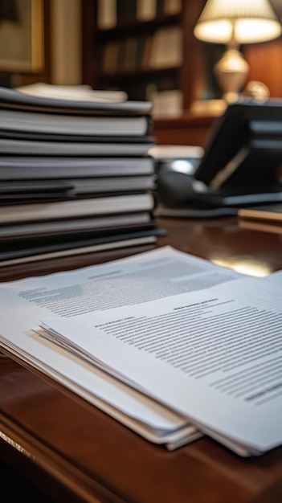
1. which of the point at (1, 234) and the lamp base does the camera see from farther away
the lamp base
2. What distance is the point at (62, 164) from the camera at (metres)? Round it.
2.5 m
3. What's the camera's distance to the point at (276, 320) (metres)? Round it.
2.3 m
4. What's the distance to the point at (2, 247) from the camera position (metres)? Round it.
2.5 m
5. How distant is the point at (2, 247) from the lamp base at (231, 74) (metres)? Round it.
2.0 m
